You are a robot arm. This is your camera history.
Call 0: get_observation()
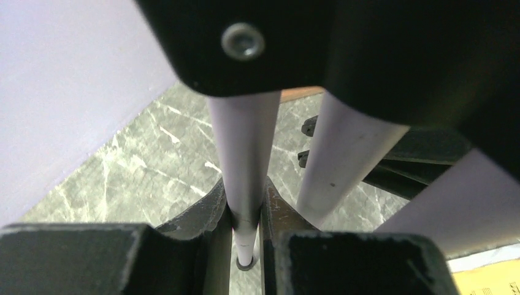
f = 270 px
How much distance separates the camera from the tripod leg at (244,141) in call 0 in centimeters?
7.0 centimetres.
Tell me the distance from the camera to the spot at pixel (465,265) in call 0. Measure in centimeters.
28.2 centimetres.
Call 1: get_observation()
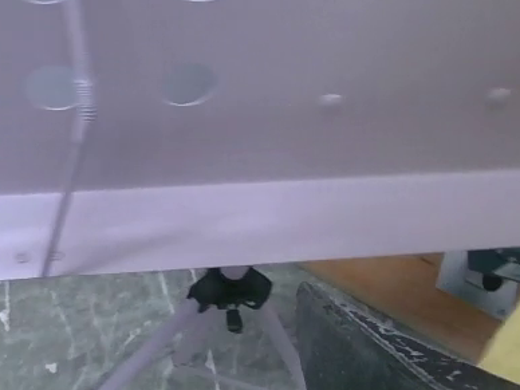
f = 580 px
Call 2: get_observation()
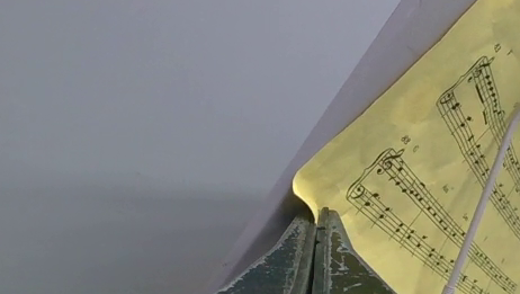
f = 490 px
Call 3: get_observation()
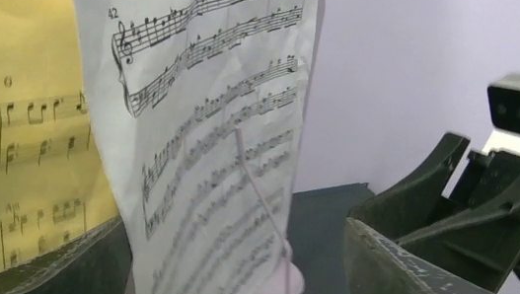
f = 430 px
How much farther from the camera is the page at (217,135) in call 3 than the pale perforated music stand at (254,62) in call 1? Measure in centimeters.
5.1 centimetres.
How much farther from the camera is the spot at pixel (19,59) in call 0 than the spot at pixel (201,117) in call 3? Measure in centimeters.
6.8 centimetres.
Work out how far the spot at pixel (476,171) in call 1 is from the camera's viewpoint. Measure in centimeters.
27.2 centimetres.
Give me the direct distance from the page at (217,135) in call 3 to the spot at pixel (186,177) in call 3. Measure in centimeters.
3.6 centimetres.
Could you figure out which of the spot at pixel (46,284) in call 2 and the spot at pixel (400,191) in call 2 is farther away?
The spot at pixel (46,284) in call 2.
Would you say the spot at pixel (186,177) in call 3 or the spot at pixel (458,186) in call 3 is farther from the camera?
The spot at pixel (458,186) in call 3.
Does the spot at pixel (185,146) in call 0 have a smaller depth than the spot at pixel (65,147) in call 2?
Yes.
